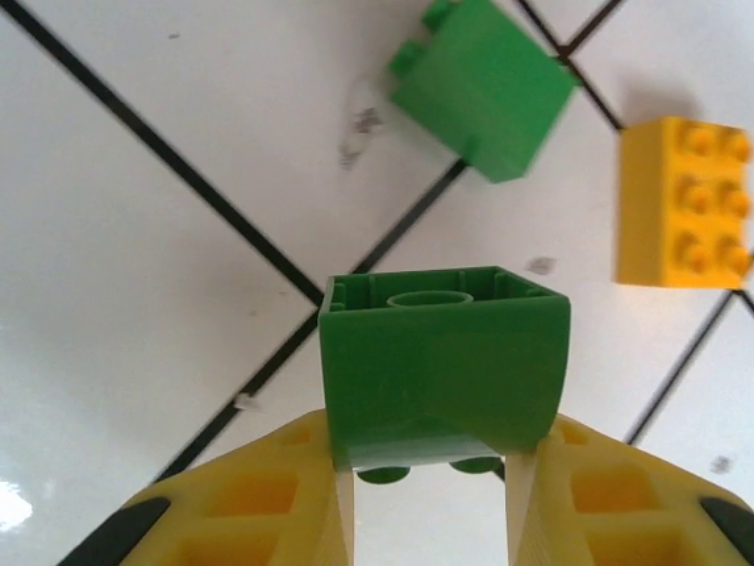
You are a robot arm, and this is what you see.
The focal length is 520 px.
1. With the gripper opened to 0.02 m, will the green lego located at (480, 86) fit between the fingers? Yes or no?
no
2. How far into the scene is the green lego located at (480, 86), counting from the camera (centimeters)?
12.6 cm
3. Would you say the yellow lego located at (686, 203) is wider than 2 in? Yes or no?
no
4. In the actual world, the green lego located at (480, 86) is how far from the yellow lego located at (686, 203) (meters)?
0.066 m
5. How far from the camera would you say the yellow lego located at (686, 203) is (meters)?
0.142 m
